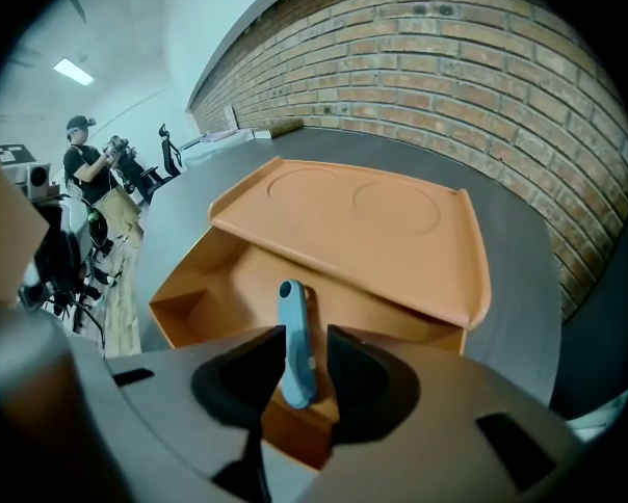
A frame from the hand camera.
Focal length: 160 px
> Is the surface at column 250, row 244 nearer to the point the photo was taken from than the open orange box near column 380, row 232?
No
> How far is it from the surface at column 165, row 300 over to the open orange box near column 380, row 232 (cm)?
About 21.3cm
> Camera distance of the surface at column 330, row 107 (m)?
About 0.516m
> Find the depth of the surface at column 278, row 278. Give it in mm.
About 168mm
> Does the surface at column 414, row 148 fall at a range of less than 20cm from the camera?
No
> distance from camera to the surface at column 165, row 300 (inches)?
About 4.7in
